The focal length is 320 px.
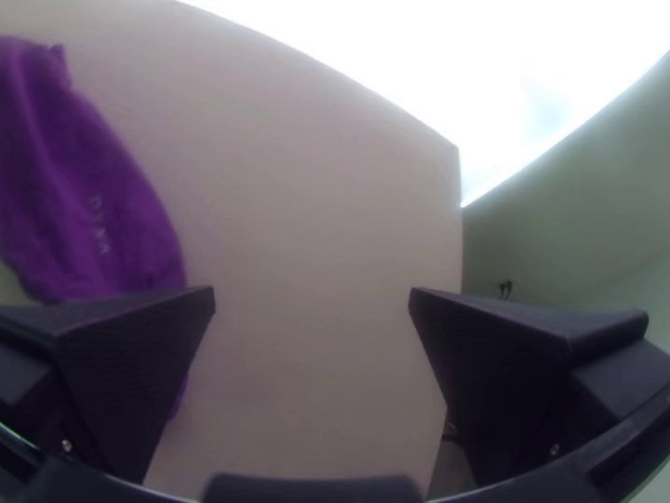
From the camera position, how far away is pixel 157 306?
0.070 metres

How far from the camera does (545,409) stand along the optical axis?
0.046 metres

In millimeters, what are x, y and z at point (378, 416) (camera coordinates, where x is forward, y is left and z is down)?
(307, -48, 177)

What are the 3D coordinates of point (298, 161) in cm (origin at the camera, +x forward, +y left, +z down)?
(37.5, 4.4, -10.8)

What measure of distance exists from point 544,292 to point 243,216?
1.496 metres

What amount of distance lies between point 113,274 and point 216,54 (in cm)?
35.0

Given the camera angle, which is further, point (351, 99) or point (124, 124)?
point (351, 99)

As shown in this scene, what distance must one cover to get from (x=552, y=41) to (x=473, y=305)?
73.4 cm

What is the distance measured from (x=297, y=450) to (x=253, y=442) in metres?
0.042

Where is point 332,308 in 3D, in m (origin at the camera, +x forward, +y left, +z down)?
(0.328, 0.002, 0.059)

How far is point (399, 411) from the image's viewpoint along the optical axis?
320 millimetres

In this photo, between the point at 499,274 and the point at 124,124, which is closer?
the point at 124,124

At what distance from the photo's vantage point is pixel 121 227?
0.736ft

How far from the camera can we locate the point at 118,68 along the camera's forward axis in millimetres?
295

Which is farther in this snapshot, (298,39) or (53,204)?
(298,39)

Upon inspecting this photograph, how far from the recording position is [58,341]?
0.037m

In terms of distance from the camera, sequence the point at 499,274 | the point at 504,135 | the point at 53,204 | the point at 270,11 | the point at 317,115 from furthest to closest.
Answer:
1. the point at 499,274
2. the point at 504,135
3. the point at 270,11
4. the point at 317,115
5. the point at 53,204

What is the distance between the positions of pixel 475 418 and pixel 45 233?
0.903 feet

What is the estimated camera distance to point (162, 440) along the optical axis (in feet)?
0.684

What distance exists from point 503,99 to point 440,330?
750mm

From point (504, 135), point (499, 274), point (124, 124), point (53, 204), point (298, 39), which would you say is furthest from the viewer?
point (499, 274)

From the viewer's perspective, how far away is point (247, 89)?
37.9cm

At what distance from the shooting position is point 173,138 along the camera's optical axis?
30.7cm
